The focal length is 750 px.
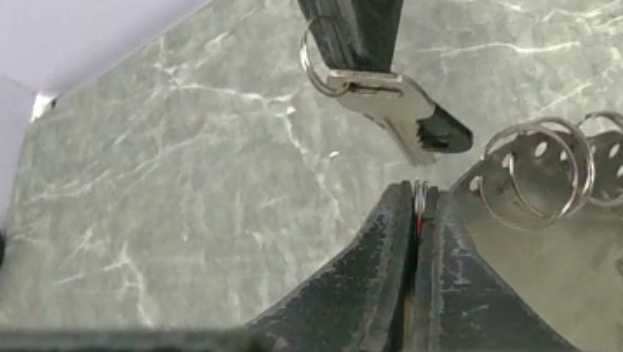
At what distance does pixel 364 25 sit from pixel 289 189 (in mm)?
420

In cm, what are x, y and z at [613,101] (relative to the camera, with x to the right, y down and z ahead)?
(18.2, -4.4, 42.8)

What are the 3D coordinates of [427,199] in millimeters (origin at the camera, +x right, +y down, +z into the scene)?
(21, 4, 133)

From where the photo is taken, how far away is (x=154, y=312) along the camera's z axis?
0.633 meters

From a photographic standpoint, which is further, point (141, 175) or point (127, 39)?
point (127, 39)

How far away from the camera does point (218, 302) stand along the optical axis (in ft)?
1.936

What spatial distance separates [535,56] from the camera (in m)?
0.482

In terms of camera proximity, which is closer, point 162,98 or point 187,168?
point 187,168

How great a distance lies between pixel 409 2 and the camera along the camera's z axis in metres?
0.588

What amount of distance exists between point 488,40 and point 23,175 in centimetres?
57.0

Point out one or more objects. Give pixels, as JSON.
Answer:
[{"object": "rings", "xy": [564, 166]}]

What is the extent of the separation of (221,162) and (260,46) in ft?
0.379

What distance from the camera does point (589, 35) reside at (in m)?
0.458

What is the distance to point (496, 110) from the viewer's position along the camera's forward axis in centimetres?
48.4

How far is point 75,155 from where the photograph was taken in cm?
82.6

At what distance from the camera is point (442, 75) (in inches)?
20.84

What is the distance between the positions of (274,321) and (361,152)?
471mm

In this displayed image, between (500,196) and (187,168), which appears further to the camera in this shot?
(187,168)
